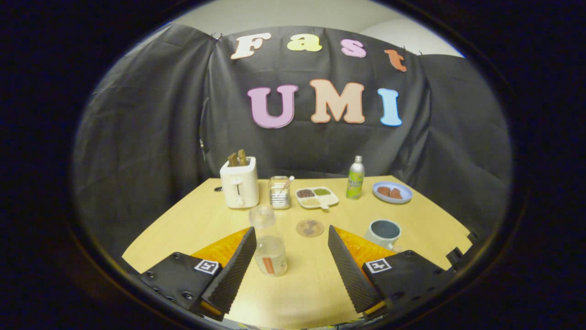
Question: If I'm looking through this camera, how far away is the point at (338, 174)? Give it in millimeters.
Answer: 912 millimeters

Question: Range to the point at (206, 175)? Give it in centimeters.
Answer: 86.2 centimeters

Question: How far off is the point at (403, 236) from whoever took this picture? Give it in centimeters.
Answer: 31.7 centimeters

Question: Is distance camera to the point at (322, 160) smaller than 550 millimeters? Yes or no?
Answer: No

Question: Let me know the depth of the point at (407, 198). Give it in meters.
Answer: 0.491 meters

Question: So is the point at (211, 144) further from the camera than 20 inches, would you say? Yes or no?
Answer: Yes

